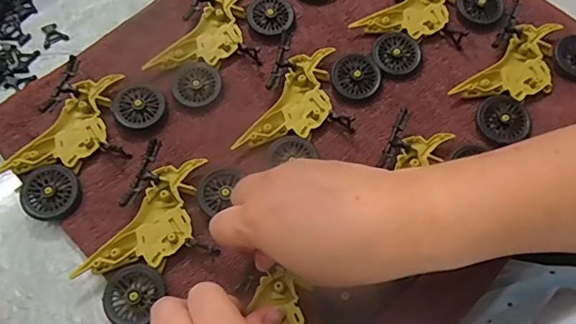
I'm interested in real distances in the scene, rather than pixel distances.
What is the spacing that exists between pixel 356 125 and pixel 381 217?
133 millimetres

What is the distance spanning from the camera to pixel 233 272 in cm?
30.5

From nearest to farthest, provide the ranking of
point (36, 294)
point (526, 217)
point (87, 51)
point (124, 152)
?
point (526, 217)
point (36, 294)
point (124, 152)
point (87, 51)

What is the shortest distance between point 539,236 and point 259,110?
8.01 inches

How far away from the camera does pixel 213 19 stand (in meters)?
0.382

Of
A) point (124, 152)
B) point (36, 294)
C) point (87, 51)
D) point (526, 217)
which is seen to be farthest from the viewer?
point (87, 51)

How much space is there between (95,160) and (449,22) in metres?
0.287

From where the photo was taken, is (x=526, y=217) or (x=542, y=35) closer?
(x=526, y=217)

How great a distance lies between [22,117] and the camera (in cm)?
35.2

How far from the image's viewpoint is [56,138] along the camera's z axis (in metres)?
0.340

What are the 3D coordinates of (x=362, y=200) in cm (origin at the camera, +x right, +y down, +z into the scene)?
(3.6, 1.9, 23.3)

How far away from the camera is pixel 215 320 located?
24.4 centimetres

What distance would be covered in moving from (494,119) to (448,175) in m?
0.132

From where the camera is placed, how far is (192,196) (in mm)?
323

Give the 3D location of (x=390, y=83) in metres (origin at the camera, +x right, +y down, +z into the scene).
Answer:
(0.078, -0.059, 0.365)

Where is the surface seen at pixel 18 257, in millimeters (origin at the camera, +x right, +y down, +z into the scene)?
(-178, 63, 319)

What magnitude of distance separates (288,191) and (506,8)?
0.257 meters

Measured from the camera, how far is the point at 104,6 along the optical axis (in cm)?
40.9

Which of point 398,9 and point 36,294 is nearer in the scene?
point 36,294

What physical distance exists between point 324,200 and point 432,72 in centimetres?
18.2

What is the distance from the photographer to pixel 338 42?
1.253 ft

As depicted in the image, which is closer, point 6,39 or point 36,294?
point 36,294

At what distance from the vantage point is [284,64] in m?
0.358
